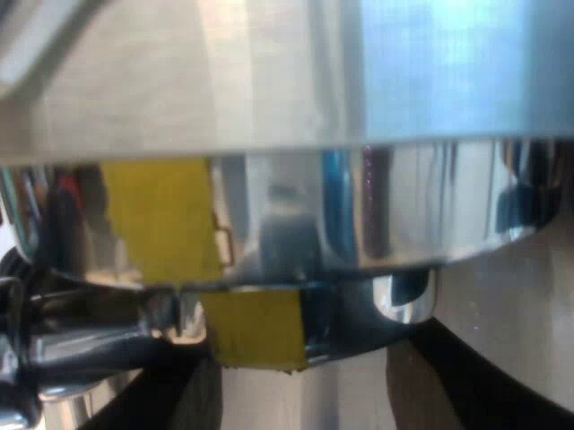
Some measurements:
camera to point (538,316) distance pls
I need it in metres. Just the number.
0.154

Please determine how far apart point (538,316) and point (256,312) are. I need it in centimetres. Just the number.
10.2

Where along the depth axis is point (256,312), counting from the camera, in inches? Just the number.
3.3

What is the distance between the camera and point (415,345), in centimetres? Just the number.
9.8

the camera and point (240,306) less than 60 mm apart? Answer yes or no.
no

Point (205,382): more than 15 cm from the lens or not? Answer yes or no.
no

